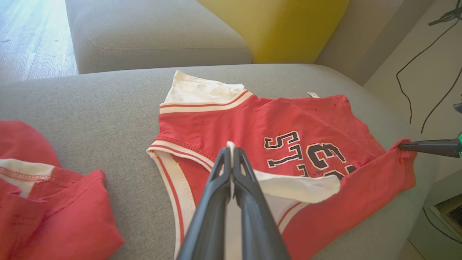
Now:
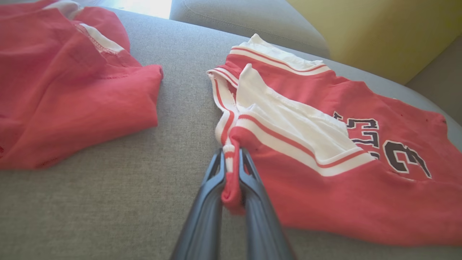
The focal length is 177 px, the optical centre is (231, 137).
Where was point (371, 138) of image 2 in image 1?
[296, 152]
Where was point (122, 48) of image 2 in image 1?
[51, 166]
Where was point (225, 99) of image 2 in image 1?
[172, 173]
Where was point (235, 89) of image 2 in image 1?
[179, 158]
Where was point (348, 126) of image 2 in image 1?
[277, 146]
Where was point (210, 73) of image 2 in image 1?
[150, 152]
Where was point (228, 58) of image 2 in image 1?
[160, 119]
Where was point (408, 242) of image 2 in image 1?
[336, 229]
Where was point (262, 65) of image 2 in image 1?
[194, 116]
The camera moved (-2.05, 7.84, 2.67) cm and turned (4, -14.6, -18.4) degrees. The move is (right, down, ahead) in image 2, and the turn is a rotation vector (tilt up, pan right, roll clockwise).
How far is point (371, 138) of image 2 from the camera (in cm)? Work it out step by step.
Same point in image 1: (296, 152)
Lens distortion: small
Corrected for the turn = (296, 152) rotated by (-4, 14.6, 18.4) degrees = (342, 198)
Parallax in y = 198 − 138 = 60 px
Pixels from centre = 198 − 137 = 61 px
Depth = (focal length × move down − pixels from centre × move ahead) / parallax = (177 × 7.84 − 61 × 2.67) / 60 = (1387.68 − 162.87) / 60 = 1224.81 / 60 = 20.4 cm
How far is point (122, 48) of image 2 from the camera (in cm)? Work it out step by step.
Same point in image 1: (51, 166)
Lens distortion: too large to triangulate
Estimated depth ≈ 16.7 cm
